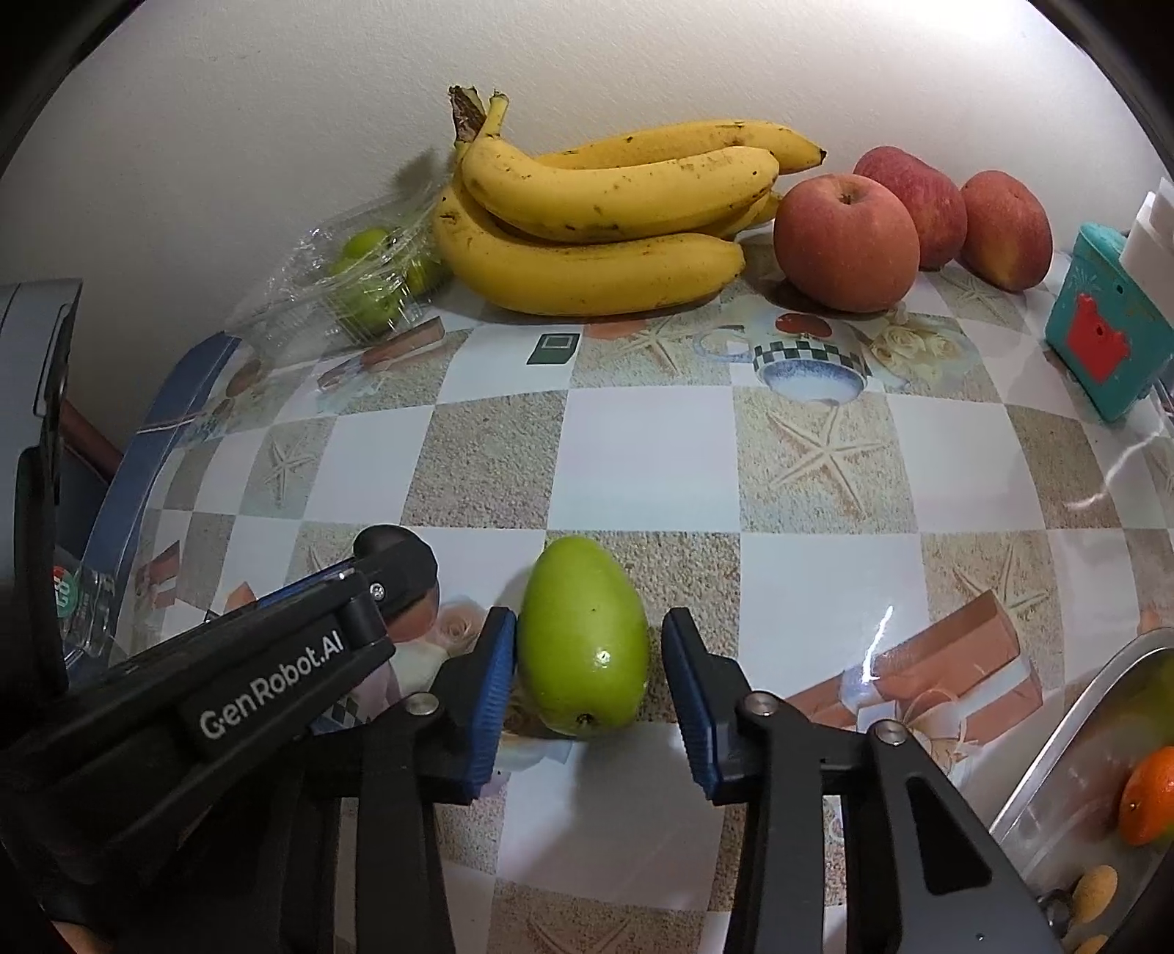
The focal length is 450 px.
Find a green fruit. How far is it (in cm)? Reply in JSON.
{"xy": [580, 624], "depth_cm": 11.0}
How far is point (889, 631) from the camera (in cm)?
11.4
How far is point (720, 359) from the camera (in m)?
0.176
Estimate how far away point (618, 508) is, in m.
0.156
